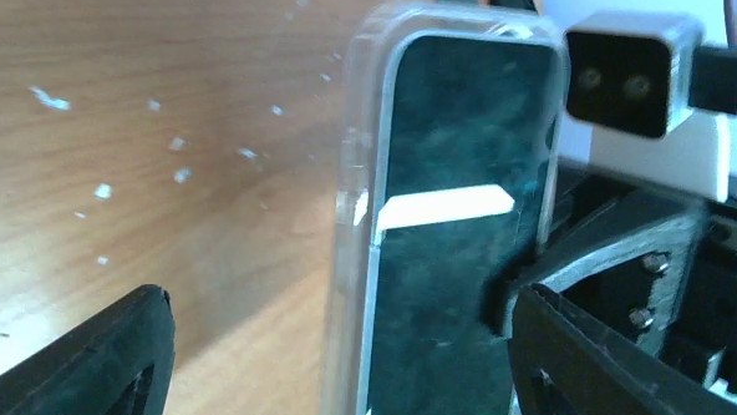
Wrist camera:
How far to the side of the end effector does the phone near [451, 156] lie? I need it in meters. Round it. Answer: 0.03 to the right
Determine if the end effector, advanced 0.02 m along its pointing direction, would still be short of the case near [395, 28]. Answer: yes
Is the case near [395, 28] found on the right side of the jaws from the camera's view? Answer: yes
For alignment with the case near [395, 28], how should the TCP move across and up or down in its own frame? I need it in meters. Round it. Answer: 0.01 to the right / 0.05 up
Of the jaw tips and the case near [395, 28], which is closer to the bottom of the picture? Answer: the jaw tips
